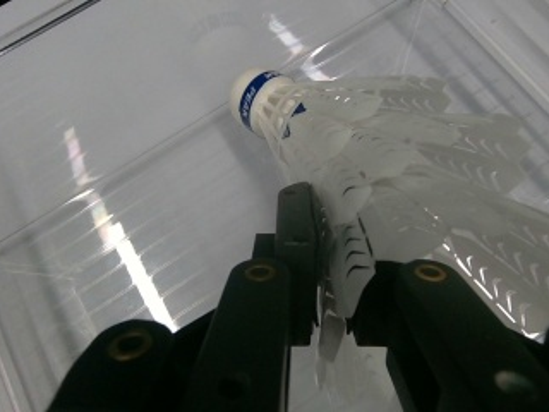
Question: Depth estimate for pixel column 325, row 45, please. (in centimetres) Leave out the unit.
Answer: 18.0

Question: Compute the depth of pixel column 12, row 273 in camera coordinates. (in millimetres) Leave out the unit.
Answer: 170

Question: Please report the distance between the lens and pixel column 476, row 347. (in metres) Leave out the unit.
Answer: 0.053

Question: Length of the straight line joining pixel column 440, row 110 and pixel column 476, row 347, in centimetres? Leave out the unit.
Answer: 12.2

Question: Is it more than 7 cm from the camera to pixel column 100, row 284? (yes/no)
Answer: yes

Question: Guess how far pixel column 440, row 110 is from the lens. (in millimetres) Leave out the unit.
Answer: 151

